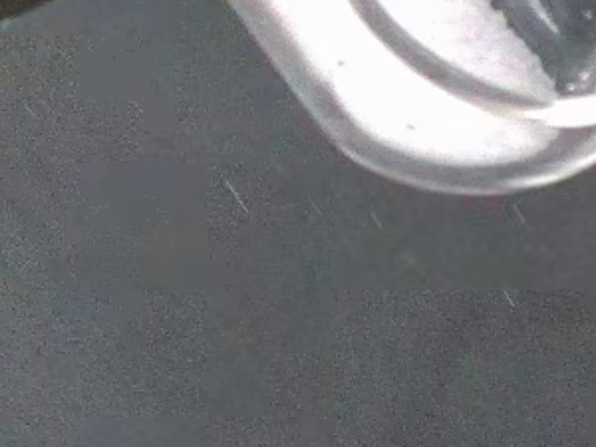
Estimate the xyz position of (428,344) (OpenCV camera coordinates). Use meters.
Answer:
(0.027, 0.025, 0.247)

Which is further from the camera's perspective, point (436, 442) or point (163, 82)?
point (163, 82)

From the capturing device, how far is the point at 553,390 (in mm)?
234

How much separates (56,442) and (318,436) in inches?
2.05

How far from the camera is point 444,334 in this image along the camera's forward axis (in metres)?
0.248

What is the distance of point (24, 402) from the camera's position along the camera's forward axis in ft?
0.816

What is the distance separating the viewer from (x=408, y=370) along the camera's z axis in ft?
0.793

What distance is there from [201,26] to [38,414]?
5.70 inches

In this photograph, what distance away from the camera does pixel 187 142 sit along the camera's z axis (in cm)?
30.9

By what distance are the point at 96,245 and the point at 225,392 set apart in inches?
2.30

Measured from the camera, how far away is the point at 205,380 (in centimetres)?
24.7

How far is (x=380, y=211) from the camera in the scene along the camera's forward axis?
11.01 inches

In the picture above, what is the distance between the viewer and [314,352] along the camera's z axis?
249mm

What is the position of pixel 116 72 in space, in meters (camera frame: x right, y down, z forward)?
(-0.050, -0.042, 0.338)
